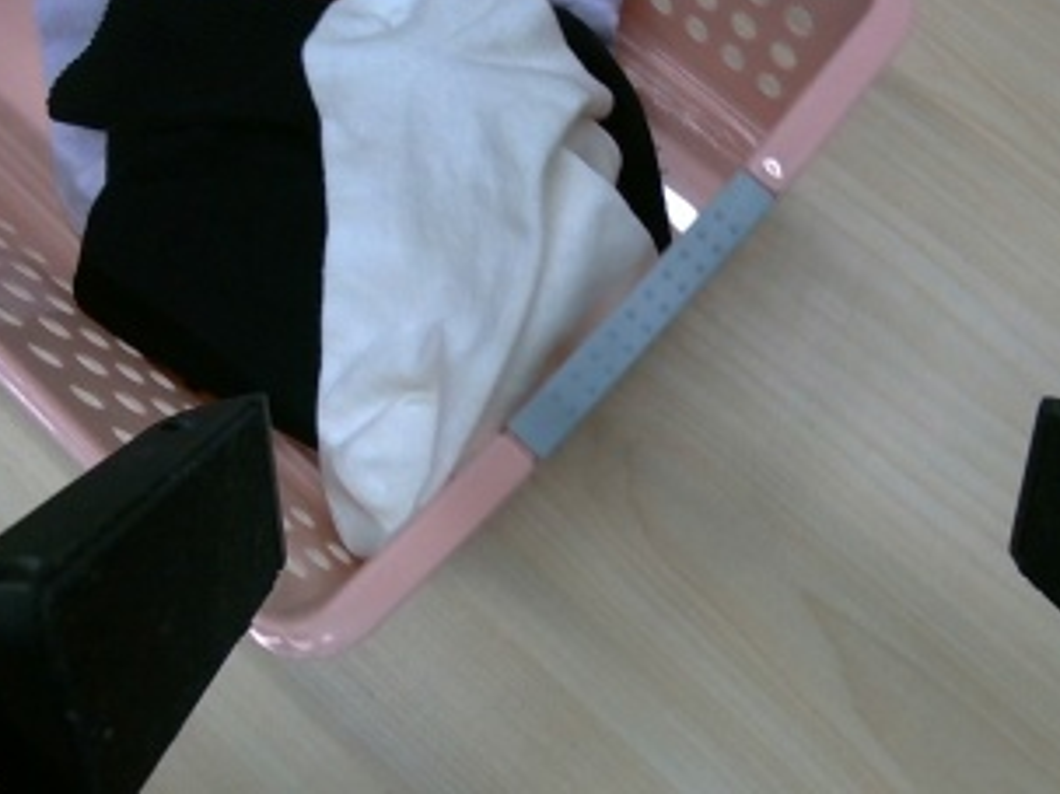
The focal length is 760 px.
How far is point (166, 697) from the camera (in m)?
0.068
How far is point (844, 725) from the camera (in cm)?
22.7
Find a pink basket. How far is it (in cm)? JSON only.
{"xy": [764, 33], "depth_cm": 22.2}
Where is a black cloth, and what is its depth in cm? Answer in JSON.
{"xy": [208, 225], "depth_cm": 22.3}
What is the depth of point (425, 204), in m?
0.195
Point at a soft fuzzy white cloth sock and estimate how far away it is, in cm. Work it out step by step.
Position in the image: (491, 243)
Endpoints: (326, 258), (652, 246)
Apparent size = sqrt((652 - 326)^2 + (258 - 246)^2) = 326 px
Actual size ≈ 8.6 cm
Distance from the camera = focal length * actual size / apparent size = 760 * 8.6 / 326 = 20.0 cm
